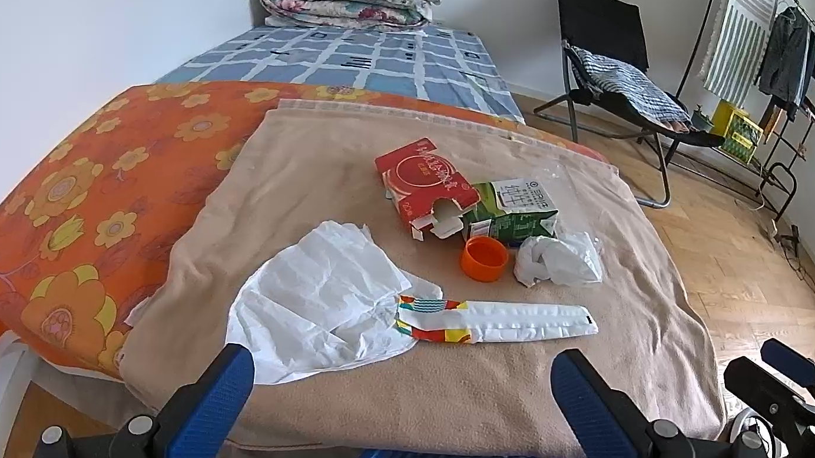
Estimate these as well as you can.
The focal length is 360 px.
Give the depth of the beige blanket @ (304, 168) relative to the camera. Give it in centimetres.
45.2 cm
is the orange cap @ (484, 256) thinner than 3 cm across
no
What depth would a depth sensor at the camera report for the orange cap @ (484, 256), in centimetres?
37.7 cm
